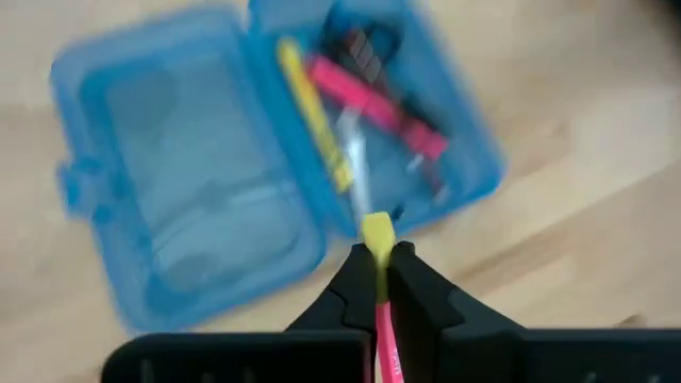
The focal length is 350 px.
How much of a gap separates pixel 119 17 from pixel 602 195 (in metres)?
0.442

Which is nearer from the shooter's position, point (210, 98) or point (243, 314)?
point (243, 314)

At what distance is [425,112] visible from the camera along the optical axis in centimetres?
28.8

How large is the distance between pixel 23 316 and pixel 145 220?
3.70 inches

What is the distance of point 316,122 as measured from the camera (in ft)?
0.870

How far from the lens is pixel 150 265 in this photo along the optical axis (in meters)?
0.240

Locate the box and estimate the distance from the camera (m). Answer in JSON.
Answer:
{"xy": [255, 160], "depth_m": 0.269}

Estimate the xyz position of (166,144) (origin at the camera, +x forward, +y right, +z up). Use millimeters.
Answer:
(264, -136, 39)

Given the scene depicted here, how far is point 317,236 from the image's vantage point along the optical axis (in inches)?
10.16

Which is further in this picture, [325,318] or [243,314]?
[243,314]

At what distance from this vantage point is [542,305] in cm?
26.7

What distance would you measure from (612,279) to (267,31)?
35.1 centimetres

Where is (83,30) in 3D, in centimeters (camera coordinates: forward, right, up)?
(28.0, -21.3, 13.6)

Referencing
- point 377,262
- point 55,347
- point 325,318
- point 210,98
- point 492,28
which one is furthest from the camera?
point 492,28

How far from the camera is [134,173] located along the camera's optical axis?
253mm

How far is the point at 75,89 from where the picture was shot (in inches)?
10.37

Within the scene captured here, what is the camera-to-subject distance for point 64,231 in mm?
240

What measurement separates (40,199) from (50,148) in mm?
39
